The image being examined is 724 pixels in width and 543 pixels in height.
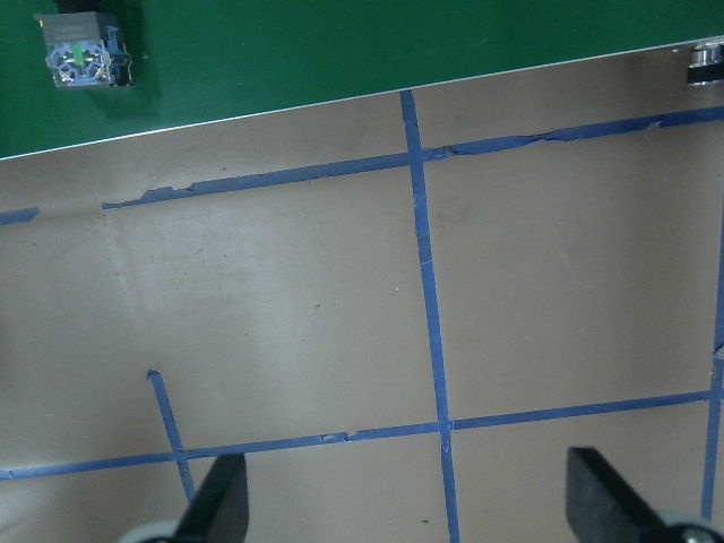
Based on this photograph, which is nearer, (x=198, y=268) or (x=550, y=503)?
(x=198, y=268)

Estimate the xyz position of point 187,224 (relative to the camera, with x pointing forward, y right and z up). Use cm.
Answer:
(41.5, -14.4, 3.5)

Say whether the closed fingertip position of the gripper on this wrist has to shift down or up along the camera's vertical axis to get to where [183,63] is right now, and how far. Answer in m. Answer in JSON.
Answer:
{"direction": "up", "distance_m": 0.183}

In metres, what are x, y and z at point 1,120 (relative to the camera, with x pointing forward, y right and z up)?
(0.326, -0.230, 0.093)

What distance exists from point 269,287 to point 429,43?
0.741ft

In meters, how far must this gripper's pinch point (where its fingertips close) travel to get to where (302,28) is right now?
0.253

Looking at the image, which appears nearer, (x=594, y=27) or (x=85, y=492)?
(x=594, y=27)

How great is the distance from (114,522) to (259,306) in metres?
0.276

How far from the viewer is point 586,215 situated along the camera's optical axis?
1.338ft

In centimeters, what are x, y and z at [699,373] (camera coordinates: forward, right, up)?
(44.8, 28.5, -9.1)

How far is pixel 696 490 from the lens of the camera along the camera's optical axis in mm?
484

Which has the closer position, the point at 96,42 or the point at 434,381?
the point at 96,42

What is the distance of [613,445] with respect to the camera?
471 mm

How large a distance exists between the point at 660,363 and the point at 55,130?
490mm

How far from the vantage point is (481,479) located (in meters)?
0.484

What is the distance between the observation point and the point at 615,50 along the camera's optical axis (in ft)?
0.992

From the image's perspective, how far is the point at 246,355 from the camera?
449 millimetres

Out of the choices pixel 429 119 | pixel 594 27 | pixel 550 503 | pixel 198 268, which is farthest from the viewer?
pixel 550 503

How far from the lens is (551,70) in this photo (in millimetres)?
376

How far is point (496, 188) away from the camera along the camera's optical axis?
0.402 m

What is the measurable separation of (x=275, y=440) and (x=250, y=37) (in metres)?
0.337

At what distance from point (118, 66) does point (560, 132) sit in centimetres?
30.3

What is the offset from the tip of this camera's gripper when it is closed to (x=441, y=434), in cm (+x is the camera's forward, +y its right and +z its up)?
(31.1, 5.5, -9.0)

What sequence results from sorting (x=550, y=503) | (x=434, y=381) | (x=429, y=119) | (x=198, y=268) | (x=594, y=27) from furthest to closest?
(x=550, y=503) > (x=434, y=381) > (x=198, y=268) > (x=429, y=119) > (x=594, y=27)

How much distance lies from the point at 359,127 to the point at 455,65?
10.2cm

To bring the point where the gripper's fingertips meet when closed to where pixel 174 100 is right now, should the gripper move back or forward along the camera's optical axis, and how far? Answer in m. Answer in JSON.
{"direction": "forward", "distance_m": 0.159}

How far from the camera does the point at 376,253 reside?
1.378 feet
